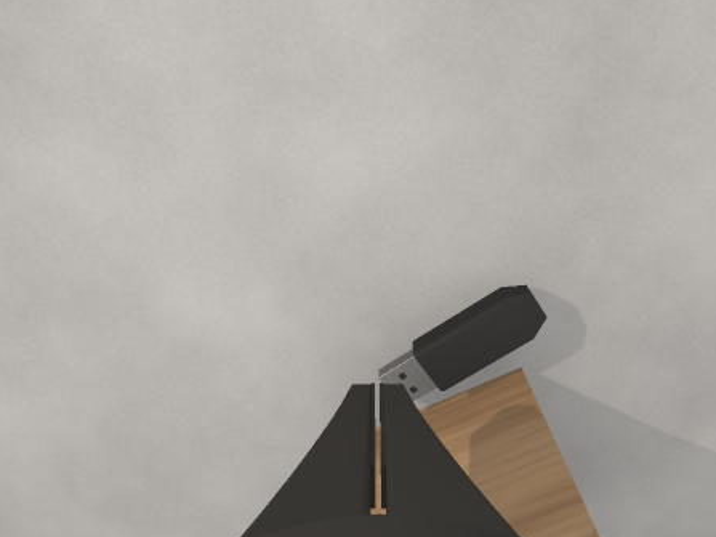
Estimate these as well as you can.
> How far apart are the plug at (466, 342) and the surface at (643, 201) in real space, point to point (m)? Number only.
0.057
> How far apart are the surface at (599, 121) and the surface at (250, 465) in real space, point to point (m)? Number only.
0.137
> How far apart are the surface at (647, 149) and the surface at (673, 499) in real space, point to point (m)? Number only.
0.116
